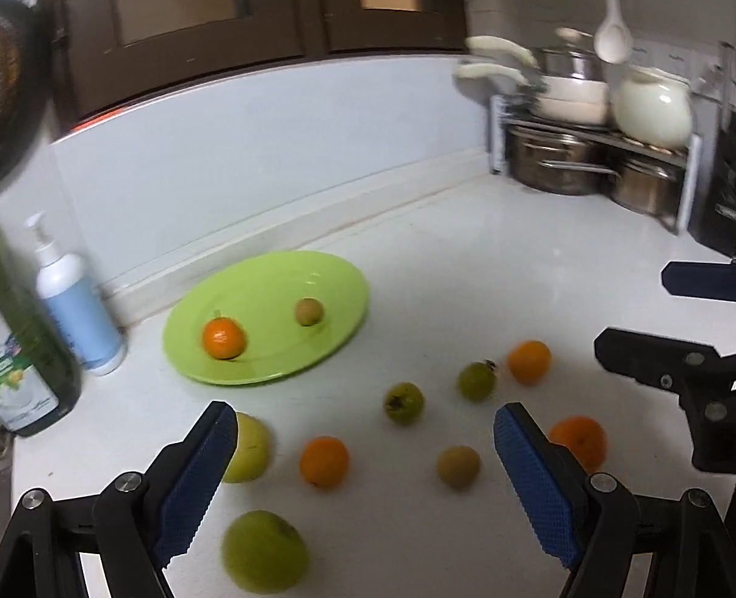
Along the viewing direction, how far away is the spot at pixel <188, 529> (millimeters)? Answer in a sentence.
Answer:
The estimated depth of the spot at pixel <188, 529> from the camera is 68 mm.
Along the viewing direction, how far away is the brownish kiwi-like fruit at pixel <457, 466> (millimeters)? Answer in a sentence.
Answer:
The estimated depth of the brownish kiwi-like fruit at pixel <457, 466> from the camera is 206 mm.
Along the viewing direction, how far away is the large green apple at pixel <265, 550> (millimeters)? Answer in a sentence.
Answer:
The estimated depth of the large green apple at pixel <265, 550> from the camera is 152 mm.
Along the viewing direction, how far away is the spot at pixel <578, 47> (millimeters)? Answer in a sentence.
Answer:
The estimated depth of the spot at pixel <578, 47> from the camera is 501 mm.
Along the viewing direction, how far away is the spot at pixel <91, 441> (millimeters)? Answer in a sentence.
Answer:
The estimated depth of the spot at pixel <91, 441> from the camera is 259 mm.
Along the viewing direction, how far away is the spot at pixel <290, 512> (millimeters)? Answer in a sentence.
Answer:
The estimated depth of the spot at pixel <290, 512> from the camera is 210 mm.
